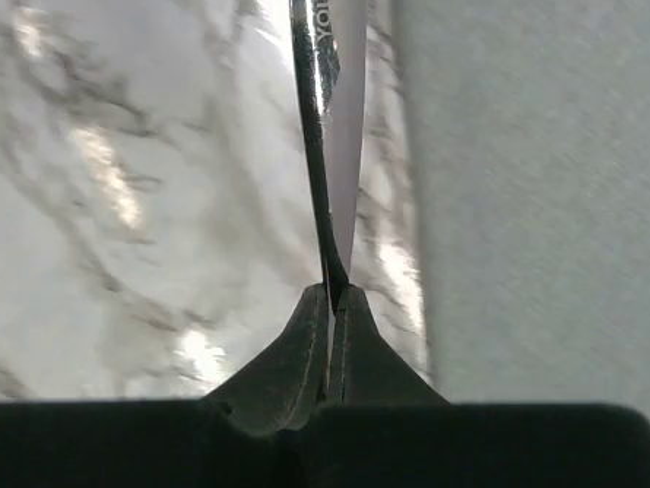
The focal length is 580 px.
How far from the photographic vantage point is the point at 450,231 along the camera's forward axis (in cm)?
30.2

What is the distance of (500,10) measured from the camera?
28.8 centimetres

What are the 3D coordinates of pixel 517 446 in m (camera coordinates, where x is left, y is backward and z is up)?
(-0.011, -0.032, -0.011)

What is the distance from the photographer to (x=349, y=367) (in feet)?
0.300

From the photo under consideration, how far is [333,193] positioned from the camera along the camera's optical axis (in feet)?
0.436

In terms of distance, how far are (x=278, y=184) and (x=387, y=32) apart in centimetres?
9.7

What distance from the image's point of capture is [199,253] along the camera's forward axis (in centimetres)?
30.4

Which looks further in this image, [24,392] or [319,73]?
[24,392]

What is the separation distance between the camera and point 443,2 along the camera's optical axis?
28.6cm

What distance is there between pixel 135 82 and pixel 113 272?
0.098 meters

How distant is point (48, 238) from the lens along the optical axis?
11.86 inches

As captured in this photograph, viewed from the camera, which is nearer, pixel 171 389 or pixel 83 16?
pixel 83 16

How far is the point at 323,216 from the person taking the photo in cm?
13.4

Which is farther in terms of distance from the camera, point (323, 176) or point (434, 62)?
point (434, 62)

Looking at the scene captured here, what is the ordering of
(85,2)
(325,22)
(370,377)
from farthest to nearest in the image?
1. (85,2)
2. (325,22)
3. (370,377)

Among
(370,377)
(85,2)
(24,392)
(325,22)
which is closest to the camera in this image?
(370,377)

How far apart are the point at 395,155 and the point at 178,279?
13.1 centimetres

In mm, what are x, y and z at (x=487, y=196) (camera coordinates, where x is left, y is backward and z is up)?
(-86, -300, 25)

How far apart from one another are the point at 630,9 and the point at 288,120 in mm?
191

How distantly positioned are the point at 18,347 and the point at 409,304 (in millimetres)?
206

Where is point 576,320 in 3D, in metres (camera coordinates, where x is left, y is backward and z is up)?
(-0.140, -0.312, -0.043)

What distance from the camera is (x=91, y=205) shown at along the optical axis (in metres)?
0.300

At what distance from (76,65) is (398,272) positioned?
0.640 ft
